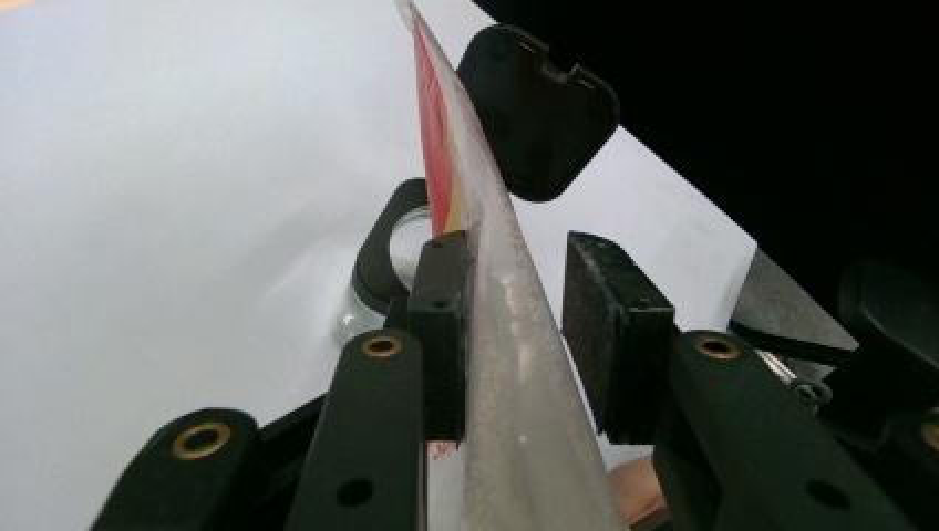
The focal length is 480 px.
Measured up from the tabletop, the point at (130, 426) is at 0.0 inches.
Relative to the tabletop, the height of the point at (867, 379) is 2.0 inches.
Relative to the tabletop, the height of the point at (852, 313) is 2.9 inches.
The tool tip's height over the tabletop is 7.1 inches.
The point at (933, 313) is 3.5 inches above the tabletop.
